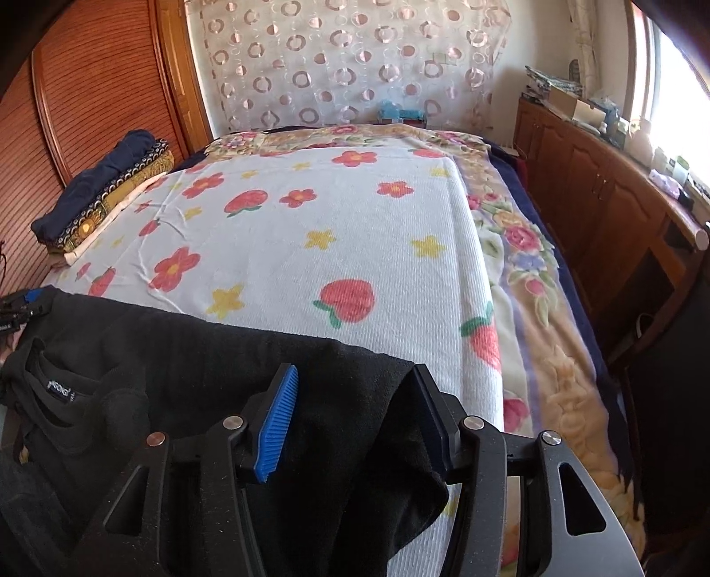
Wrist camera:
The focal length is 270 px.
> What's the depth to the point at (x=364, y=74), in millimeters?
1424 mm
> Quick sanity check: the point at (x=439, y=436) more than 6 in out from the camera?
no
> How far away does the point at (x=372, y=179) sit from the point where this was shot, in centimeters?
25.0 cm
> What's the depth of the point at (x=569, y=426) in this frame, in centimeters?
32.0 cm
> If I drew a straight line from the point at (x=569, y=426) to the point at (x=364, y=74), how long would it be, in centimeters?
213.5 cm
